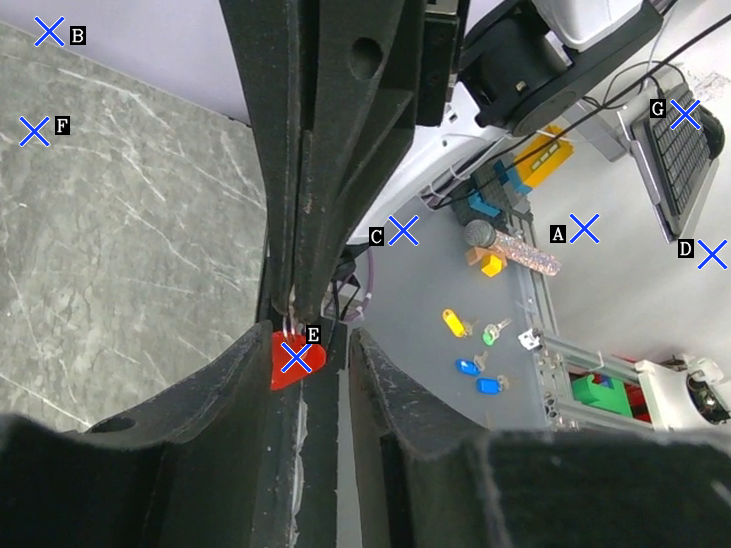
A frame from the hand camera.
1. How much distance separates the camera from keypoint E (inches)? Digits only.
6.6
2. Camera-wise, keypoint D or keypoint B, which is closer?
keypoint B
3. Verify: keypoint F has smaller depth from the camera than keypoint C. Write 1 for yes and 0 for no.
1
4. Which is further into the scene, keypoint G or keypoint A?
keypoint A
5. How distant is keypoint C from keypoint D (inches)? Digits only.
44.0
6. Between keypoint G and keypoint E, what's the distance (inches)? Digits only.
31.0
